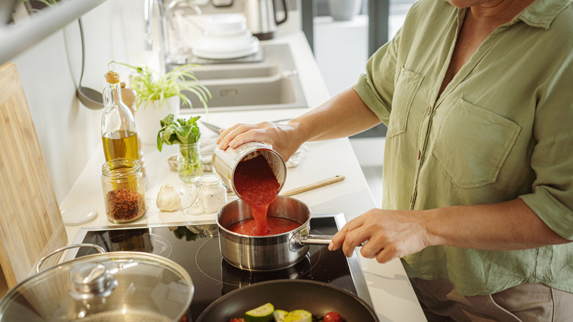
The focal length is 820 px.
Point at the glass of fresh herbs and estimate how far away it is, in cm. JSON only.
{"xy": [185, 143], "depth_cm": 183.7}
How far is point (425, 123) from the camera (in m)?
1.590
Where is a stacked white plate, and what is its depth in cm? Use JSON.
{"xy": [225, 38], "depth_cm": 295.4}
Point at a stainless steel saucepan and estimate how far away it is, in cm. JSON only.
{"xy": [269, 244], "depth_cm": 146.1}
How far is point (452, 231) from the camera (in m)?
1.457
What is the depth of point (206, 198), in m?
1.727
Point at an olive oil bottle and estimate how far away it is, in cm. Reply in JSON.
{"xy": [117, 121], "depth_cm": 175.0}
